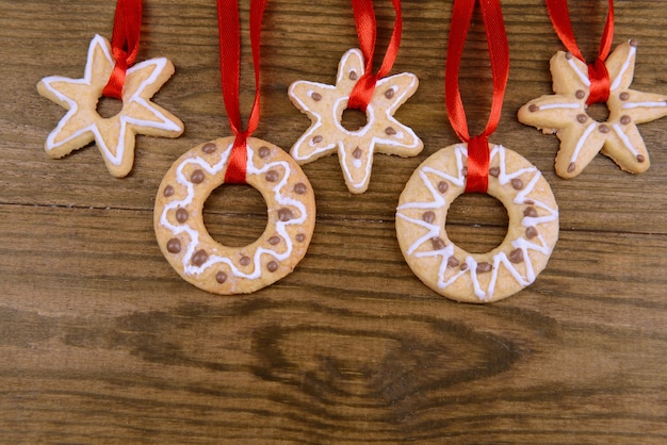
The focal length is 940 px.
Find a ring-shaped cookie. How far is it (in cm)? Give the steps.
Location: (212, 252)
Edge pixels: (157, 229), (314, 205)
Size in the image = sqrt((314 - 157)^2 + (229 - 205)^2) = 159 px
Actual size ≈ 6.9 cm
Distance = focal length * actual size / size in the image = 940 * 6.9 / 159 = 40.8 cm
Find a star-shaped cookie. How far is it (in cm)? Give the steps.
Location: (116, 125)
Edge pixels: (48, 135), (173, 72)
Size in the image = sqrt((173 - 48)^2 + (135 - 72)^2) = 140 px
Actual size ≈ 6.3 cm
Distance = focal length * actual size / size in the image = 940 * 6.3 / 140 = 42.3 cm
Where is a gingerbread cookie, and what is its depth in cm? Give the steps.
Location: (462, 263)
Edge pixels: (396, 223), (556, 229)
Size in the image = sqrt((556 - 396)^2 + (229 - 223)^2) = 160 px
Actual size ≈ 6.9 cm
Distance = focal length * actual size / size in the image = 940 * 6.9 / 160 = 40.5 cm
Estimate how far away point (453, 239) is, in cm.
41.5
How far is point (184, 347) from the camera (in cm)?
40.4
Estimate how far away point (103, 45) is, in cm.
43.3
